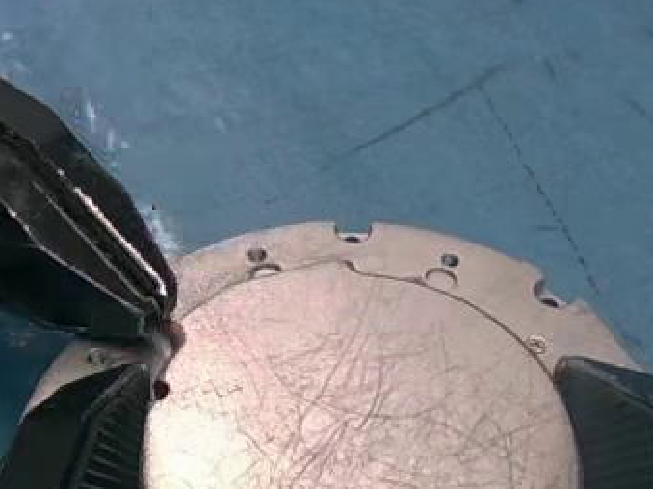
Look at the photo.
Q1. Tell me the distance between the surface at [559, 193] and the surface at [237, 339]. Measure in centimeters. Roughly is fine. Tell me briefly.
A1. ~11 cm

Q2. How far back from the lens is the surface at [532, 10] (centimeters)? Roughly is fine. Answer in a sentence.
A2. It's 25 cm away.

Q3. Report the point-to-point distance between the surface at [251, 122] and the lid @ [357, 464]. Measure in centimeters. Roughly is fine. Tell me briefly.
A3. roughly 12 cm

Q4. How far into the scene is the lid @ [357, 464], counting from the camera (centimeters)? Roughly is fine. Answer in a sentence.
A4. I'd estimate 9 cm.

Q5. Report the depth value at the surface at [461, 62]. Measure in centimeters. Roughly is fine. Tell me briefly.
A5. Estimated at 22 cm.

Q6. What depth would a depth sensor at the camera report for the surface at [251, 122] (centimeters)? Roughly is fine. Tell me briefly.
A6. Close to 20 cm.

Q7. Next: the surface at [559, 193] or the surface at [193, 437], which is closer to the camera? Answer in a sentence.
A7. Pretty sure it's the surface at [193, 437].

